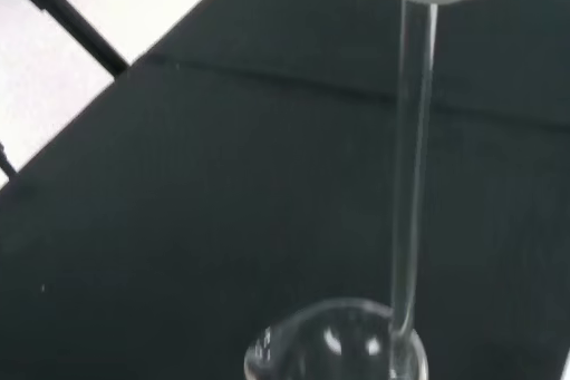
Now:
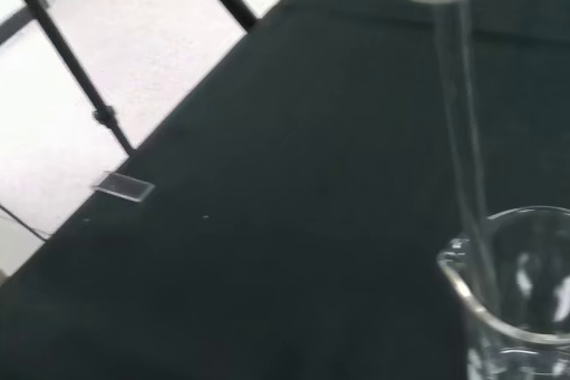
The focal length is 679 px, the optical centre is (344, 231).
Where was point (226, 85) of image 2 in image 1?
[82, 138]
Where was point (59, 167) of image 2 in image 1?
out of view
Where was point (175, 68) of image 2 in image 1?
[81, 92]
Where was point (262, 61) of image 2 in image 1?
[122, 113]
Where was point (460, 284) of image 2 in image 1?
out of view
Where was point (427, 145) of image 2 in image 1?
[283, 207]
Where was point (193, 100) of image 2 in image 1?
[44, 156]
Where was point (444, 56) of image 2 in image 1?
[306, 112]
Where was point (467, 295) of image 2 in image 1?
out of view
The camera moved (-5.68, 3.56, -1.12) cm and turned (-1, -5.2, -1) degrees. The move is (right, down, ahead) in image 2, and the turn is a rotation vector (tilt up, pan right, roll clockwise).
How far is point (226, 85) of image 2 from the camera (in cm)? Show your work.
In image 1: (82, 138)
Lens distortion: small
Corrected for the turn = (82, 138) rotated by (1, 5.2, 1) degrees = (152, 125)
Disparity in x = 152 - 226 = -74 px
Pixels from centre = 152 - 344 = -192 px
Depth = (focal length * move right - pixels from centre * move ahead) / disparity = (679 * (-5.68) - (-192) * (-1.12)) / (-74) = (-3856.72 - 215.04) / (-74) = -4071.76 / (-74) = 55.0 cm
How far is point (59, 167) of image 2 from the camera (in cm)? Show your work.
In image 1: out of view, so can't triangulate
Depth by eye ~ 170.7 cm
